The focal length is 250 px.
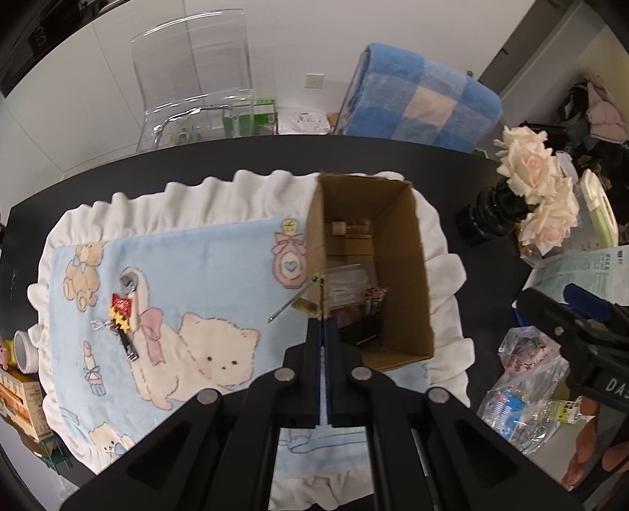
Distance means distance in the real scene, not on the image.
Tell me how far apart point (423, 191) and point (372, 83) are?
0.989ft

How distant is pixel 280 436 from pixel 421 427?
0.318m

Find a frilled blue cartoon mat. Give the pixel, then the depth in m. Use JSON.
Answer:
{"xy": [203, 252], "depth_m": 0.348}

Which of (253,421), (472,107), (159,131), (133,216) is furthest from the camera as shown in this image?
(159,131)

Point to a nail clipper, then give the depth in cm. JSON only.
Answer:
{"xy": [131, 350], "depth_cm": 28.6}

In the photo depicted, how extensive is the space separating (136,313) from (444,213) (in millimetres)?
572

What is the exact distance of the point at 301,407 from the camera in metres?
0.069

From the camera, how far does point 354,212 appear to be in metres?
0.334

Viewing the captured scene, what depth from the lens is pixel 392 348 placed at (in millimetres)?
297

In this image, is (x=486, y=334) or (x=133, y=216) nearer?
(x=133, y=216)

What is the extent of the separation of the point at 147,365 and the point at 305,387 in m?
0.354

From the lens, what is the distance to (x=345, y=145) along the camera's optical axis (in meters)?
0.441

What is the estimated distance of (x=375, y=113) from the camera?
22.20 inches

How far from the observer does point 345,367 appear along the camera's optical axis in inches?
3.37

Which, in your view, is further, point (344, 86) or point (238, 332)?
point (344, 86)

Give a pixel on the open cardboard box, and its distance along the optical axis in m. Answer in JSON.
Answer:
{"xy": [400, 276], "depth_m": 0.286}

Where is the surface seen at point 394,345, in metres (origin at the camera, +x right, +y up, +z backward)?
(0.103, -0.116, -0.293)

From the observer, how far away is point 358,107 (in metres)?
0.548

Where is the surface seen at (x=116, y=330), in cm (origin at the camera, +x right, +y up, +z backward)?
(-32.3, -11.9, -29.1)

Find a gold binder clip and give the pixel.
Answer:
(309, 307)

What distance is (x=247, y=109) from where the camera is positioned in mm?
812
